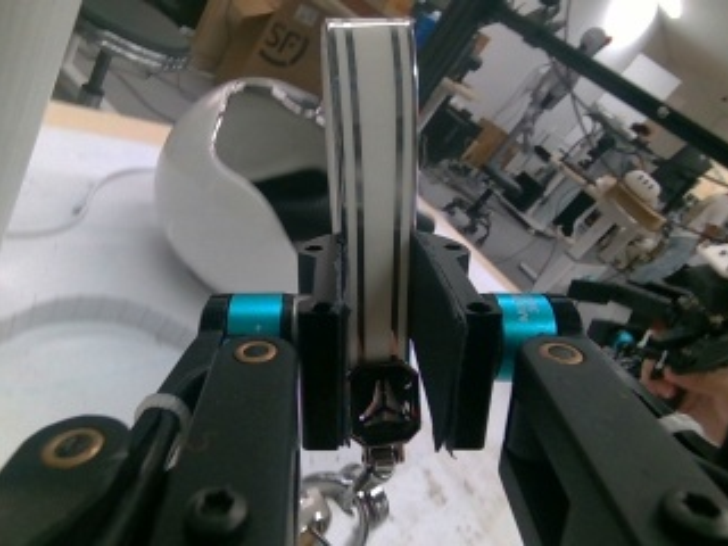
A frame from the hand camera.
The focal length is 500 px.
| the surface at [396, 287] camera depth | 120 mm. |
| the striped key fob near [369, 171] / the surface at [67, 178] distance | 254 mm. |
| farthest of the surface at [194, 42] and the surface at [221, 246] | The surface at [194, 42]. |
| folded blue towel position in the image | No folded blue towel in view. |
